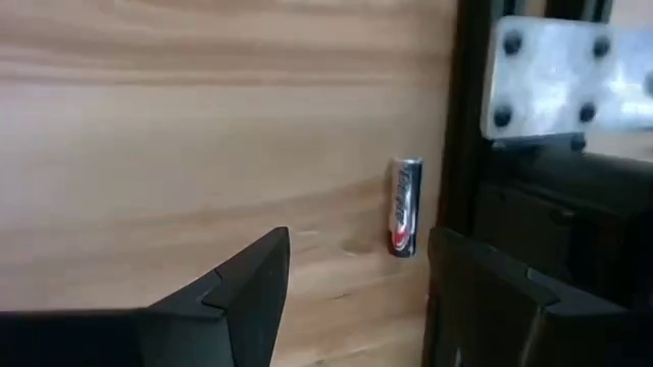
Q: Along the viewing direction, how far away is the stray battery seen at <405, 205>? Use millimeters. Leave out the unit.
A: 166
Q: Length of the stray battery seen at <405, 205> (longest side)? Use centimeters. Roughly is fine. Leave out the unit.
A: 5
